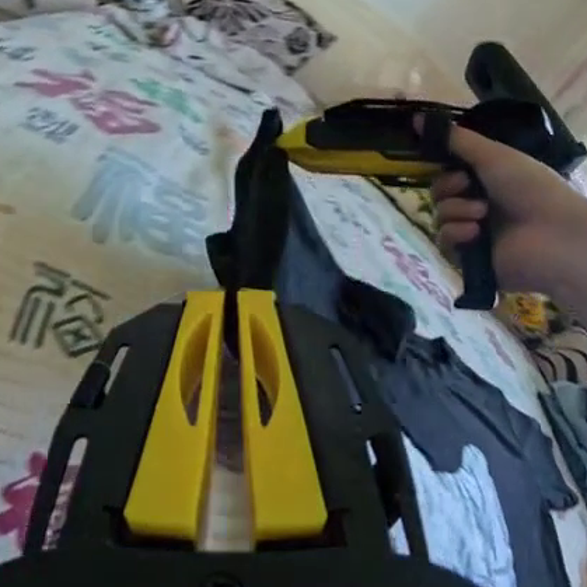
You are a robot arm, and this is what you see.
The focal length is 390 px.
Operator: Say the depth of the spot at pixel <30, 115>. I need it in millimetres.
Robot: 390mm
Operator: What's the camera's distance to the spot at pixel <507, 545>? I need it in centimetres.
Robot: 41.7cm
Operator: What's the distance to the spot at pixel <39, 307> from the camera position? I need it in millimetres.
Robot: 243mm
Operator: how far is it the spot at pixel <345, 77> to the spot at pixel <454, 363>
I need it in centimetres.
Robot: 196.4cm
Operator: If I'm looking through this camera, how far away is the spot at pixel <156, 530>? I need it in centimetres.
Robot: 5.9cm
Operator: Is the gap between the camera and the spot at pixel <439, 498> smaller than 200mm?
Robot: No
